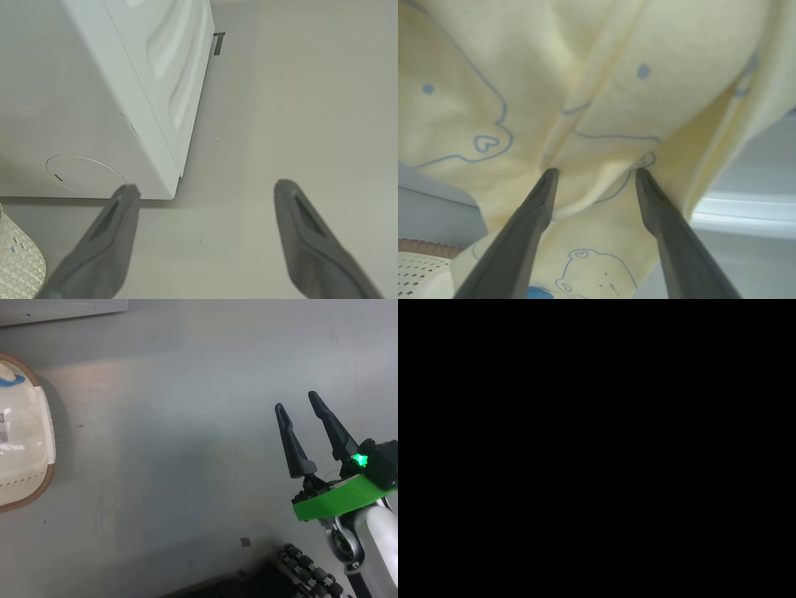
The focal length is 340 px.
lens-to-basket at pixel <8, 287> distance ... 409 millimeters
closest between the spot at pixel <9, 224> and the spot at pixel <74, 5> ... The spot at pixel <74, 5>
the spot at pixel <197, 38> camera depth ... 627 millimeters
sensor-to-spot at pixel <373, 240> distance ... 423 millimeters
estimated depth of the spot at pixel <311, 5> ... 772 millimeters
